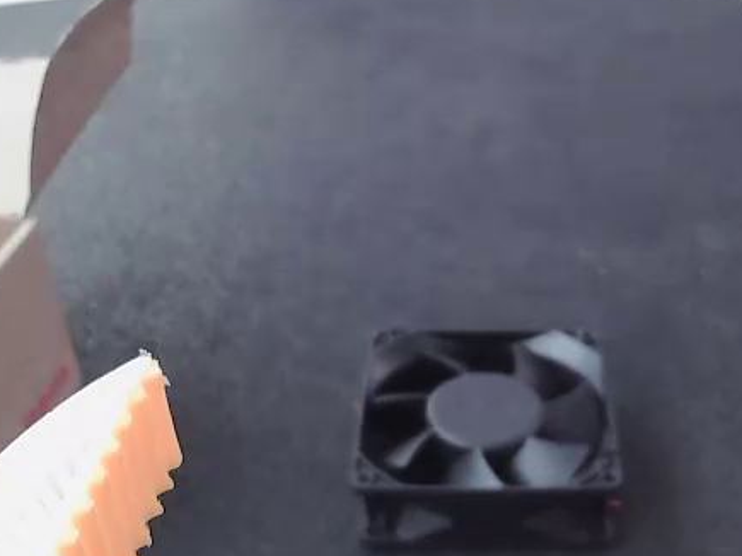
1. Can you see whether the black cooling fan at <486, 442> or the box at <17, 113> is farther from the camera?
box
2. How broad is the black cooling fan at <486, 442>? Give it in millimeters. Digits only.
93
